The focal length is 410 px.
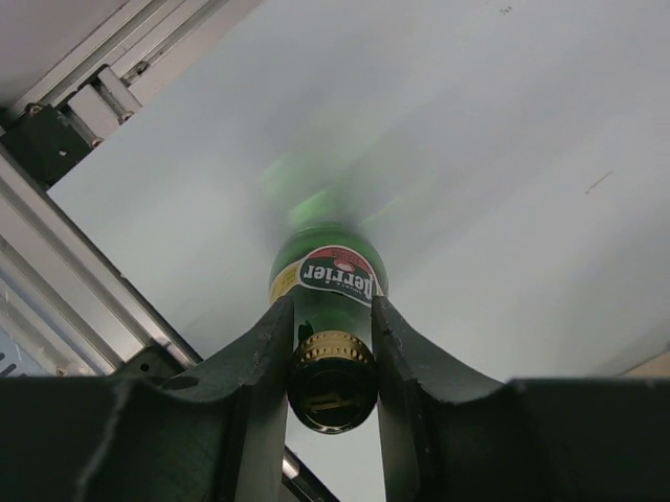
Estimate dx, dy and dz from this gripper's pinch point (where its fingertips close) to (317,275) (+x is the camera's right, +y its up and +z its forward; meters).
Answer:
(-0.007, 0.009, 0.017)

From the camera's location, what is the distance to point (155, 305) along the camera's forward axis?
11.56 inches

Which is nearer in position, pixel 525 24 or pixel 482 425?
pixel 482 425

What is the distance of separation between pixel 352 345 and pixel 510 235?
22.2 cm

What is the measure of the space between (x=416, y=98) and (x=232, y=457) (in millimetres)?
266

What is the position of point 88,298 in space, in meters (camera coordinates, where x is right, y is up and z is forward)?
(-0.177, -0.031, 0.287)

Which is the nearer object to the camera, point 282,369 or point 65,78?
point 282,369

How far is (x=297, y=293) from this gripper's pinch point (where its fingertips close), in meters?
0.019

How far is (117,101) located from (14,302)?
0.158 m

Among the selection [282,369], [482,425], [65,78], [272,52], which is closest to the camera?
[482,425]

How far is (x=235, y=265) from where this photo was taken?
292 millimetres

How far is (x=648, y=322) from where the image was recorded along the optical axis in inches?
12.56

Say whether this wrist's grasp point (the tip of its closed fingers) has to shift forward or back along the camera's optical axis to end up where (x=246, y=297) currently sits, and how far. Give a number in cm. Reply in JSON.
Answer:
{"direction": "forward", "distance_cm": 14.8}

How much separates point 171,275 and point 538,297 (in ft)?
0.898

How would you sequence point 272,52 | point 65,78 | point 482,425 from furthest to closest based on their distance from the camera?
point 65,78 → point 272,52 → point 482,425

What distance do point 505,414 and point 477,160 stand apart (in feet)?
0.908

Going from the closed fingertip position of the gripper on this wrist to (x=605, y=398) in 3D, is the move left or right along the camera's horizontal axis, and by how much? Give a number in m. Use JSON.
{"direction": "right", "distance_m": 0.024}

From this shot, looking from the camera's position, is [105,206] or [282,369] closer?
[282,369]

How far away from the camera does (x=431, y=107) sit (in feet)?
0.917

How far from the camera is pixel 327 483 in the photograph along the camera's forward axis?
1.091 feet

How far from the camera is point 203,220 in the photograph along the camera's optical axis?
28.5 centimetres

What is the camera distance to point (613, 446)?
3.1cm

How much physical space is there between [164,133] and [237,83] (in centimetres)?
5.9

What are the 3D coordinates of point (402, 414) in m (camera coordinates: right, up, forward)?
(0.011, -0.029, 0.073)

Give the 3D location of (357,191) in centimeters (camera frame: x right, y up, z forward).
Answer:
(1.3, 4.4, 28.8)

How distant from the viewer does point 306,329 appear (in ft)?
0.454

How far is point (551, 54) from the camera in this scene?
0.277 metres
